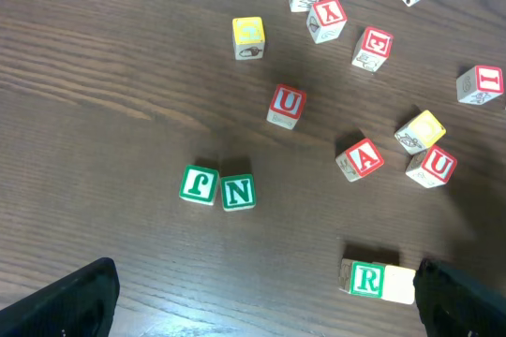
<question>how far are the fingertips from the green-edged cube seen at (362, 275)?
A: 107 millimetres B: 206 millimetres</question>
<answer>B</answer>
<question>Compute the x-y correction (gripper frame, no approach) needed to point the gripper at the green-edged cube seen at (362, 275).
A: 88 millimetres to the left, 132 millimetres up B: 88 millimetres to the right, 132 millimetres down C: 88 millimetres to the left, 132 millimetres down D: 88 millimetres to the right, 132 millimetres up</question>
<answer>B</answer>
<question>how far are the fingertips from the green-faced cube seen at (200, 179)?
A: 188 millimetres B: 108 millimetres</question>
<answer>A</answer>
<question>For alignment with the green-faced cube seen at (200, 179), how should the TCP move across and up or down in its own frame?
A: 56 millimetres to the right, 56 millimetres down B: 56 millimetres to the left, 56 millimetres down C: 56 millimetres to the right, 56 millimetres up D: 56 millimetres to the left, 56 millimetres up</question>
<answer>B</answer>
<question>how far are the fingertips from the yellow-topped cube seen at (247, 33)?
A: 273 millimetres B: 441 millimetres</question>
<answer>A</answer>
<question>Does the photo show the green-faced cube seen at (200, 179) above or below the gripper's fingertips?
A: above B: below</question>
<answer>A</answer>
